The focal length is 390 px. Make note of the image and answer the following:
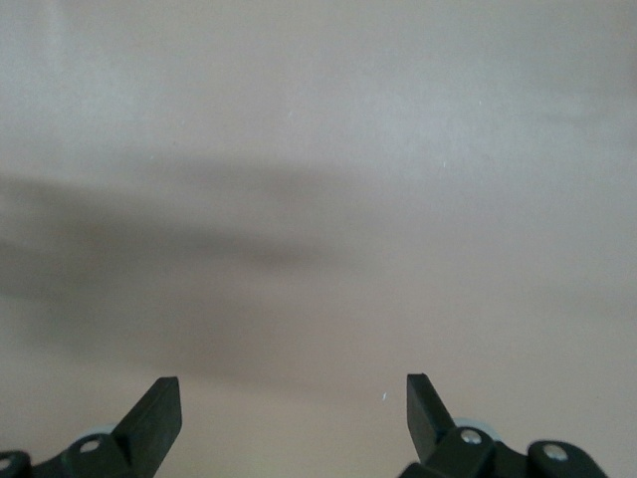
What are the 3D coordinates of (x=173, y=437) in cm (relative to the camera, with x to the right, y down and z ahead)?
(-5.4, 7.2, 14.0)

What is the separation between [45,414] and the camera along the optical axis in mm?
602

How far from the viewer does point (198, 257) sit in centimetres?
51.1

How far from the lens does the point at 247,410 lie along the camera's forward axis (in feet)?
1.842

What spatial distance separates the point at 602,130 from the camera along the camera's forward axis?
16.76 inches

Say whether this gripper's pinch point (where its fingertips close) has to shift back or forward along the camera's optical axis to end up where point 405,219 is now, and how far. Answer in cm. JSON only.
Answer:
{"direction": "forward", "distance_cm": 30.8}

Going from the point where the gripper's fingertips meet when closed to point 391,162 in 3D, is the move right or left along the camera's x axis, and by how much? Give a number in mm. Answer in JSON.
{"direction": "right", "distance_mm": 95}

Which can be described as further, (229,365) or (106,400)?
(106,400)

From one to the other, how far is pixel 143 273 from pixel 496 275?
0.462 meters

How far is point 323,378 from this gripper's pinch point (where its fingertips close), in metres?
0.395

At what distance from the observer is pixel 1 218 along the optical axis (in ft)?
1.721

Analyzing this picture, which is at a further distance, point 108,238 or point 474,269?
point 108,238

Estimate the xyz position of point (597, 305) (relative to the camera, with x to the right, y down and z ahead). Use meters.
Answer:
(0.343, 0.080, 0.473)

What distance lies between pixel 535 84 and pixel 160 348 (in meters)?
0.585

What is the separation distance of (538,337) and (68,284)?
64.2cm

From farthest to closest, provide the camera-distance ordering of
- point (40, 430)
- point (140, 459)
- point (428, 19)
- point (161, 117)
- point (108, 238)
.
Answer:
point (40, 430)
point (108, 238)
point (161, 117)
point (428, 19)
point (140, 459)

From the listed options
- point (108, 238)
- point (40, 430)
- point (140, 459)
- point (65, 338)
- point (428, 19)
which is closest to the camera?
point (140, 459)

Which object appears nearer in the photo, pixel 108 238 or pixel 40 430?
pixel 108 238

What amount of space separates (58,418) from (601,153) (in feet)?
2.759

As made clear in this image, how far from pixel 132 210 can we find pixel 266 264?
0.621 ft

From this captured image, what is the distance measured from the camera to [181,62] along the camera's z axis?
0.452 metres

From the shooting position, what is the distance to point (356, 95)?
44.2 cm

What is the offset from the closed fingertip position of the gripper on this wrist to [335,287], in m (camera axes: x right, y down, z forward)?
(0.030, 0.001, 0.338)

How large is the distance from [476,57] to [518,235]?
211 millimetres

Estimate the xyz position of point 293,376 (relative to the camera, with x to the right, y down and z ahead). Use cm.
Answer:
(-3.9, 19.2, 54.0)

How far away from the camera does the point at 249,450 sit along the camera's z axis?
1.899 ft

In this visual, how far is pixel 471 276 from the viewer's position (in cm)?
48.0
